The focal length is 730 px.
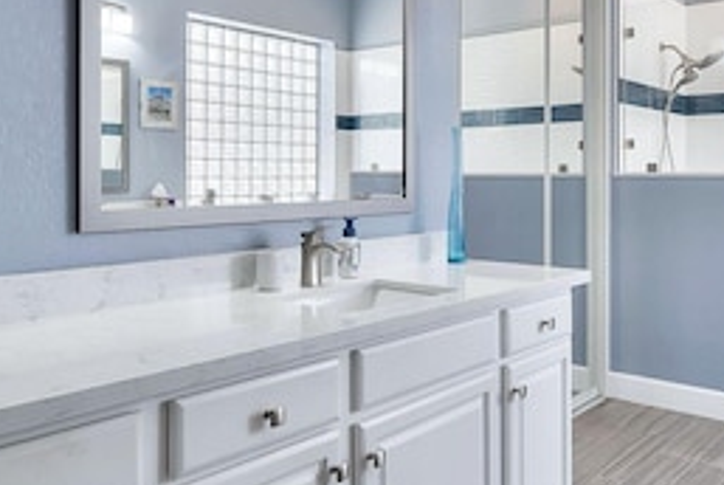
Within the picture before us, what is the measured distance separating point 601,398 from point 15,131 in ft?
10.3

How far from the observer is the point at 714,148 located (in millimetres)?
3823

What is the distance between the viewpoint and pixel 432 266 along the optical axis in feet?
7.79

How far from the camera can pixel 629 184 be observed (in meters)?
3.57

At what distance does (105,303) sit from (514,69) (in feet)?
8.03

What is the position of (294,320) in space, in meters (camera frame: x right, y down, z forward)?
(-0.13, 0.15, 1.53)

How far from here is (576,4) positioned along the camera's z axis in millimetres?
3388

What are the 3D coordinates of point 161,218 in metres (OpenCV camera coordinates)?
(-0.45, -0.06, 1.69)

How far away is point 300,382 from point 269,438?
11 cm

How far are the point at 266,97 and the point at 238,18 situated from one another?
22cm

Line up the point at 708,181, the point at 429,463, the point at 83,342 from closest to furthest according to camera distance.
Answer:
the point at 83,342 → the point at 429,463 → the point at 708,181

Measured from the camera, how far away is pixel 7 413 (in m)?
0.98

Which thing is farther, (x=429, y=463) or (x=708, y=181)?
(x=708, y=181)

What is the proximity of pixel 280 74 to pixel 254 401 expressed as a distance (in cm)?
98

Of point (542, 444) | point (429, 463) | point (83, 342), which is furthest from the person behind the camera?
point (542, 444)

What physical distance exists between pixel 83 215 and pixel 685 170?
3.38 meters

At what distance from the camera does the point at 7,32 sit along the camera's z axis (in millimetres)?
1417

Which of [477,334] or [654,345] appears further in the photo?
[654,345]

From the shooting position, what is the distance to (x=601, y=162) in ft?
11.5

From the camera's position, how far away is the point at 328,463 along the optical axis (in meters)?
1.48

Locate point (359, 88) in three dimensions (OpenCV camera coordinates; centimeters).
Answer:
(0, -47, 215)

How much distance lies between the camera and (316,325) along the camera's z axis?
146 cm

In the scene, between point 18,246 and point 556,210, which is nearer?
point 18,246
